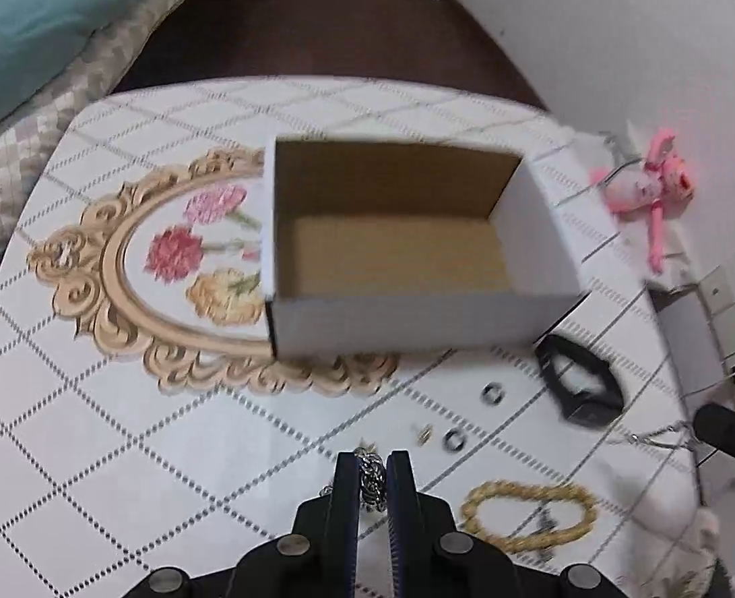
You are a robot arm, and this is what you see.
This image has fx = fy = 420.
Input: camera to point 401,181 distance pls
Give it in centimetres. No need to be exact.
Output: 28 cm
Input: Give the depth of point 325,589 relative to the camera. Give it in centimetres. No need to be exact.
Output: 6 cm
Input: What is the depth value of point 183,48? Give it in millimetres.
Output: 1234 mm
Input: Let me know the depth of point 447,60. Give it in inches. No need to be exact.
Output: 55 in
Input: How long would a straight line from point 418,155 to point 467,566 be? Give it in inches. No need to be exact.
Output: 10 in
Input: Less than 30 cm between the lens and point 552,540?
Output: Yes
